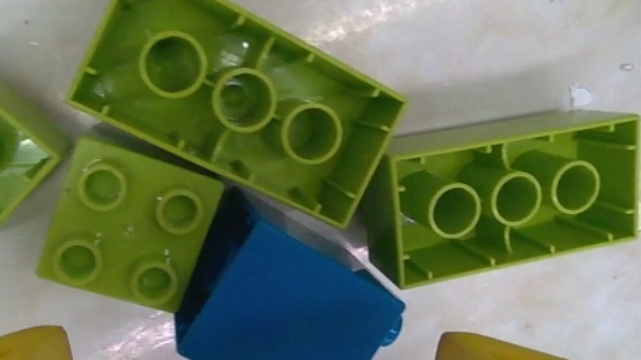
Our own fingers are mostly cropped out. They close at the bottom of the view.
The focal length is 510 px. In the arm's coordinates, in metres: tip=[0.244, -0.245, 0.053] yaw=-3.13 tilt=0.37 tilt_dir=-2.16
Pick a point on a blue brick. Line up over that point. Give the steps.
Blue brick: pixel (284, 308)
Spot straight below the gripper: (243, 330)
Gap right in the image ≈ 0.008 m
Gap up in the image ≈ 0.004 m
Image right, in the arm's axes = (cos(yaw), sin(yaw)) = (cos(-3.13), sin(-3.13)) = (-1.000, -0.012)
Image up, in the arm's axes = (-sin(yaw), cos(yaw)) = (0.012, -1.000)
Move = gap right · image right + gap up · image up = 0.008 · (-1.000, -0.012) + 0.004 · (0.012, -1.000) = (-0.008, -0.004) m
Target = tip + move = (0.244, -0.245) + (-0.008, -0.004) = (0.236, -0.249) m
Distance to move = √((-0.008)² + (-0.004)²) = 0.009 m
Lined up before the move (within 0.02 m)? 0.009 < 0.02, so yes
